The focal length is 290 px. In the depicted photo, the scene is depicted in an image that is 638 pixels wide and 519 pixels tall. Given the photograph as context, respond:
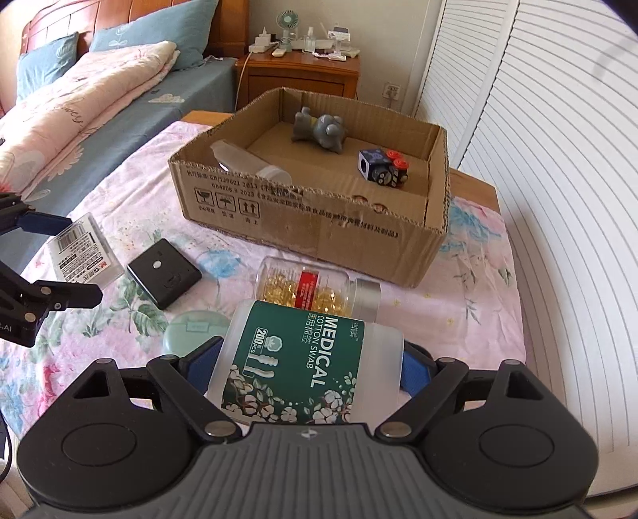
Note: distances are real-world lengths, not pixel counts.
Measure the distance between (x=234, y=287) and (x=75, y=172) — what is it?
0.572m

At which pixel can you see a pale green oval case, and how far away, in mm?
(191,333), 205 mm

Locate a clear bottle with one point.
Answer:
[246,164]

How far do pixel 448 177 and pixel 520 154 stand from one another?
0.344 meters

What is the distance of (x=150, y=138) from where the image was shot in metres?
0.612

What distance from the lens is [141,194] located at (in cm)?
32.4

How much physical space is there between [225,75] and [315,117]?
0.781m

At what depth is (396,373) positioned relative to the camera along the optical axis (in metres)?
0.113

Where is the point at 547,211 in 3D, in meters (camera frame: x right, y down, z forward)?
(0.382, -0.100, 0.359)

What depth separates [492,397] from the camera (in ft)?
0.207

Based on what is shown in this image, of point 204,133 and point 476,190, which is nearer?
point 204,133

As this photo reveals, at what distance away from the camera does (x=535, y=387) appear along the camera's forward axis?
0.065m

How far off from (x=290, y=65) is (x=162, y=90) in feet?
1.526

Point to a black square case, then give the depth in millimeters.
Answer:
(163, 273), 248 millimeters

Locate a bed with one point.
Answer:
(79, 103)

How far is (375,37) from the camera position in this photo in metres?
1.048

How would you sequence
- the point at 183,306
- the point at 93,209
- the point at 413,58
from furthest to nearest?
the point at 413,58
the point at 93,209
the point at 183,306

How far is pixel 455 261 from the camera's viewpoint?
293 millimetres

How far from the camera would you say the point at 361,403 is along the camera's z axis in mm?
105

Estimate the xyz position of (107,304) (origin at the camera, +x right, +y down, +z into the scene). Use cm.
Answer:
(-19.1, 2.9, 23.3)

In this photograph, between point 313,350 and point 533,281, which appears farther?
point 533,281
